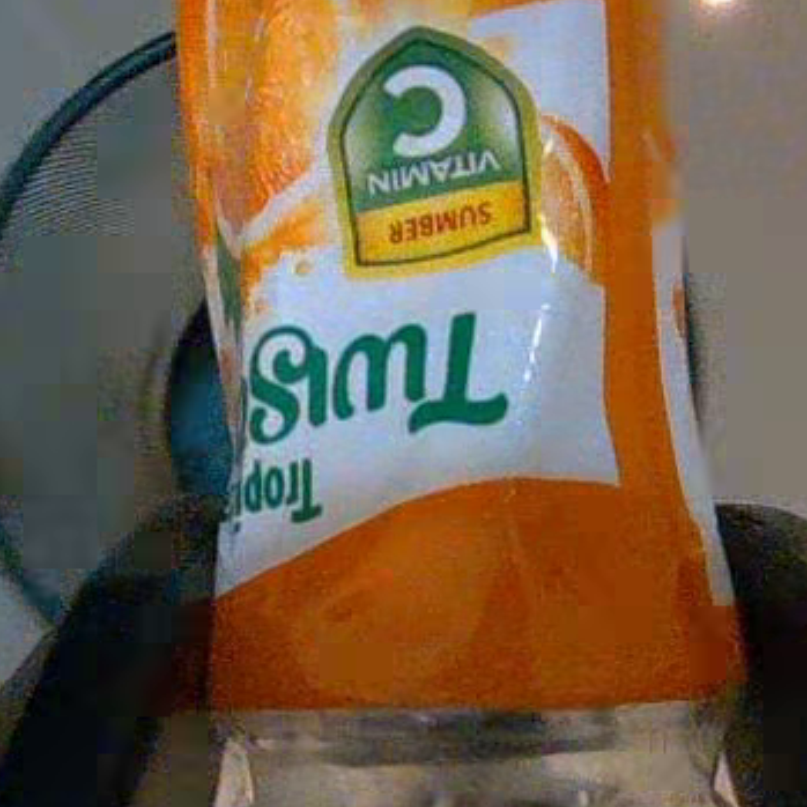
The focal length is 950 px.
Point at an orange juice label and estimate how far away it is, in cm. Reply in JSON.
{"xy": [468, 521], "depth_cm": 7.6}
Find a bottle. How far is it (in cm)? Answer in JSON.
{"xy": [477, 655], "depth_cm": 7.6}
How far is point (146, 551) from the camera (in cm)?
8.1
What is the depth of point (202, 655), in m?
0.080
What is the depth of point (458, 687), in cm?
7.6
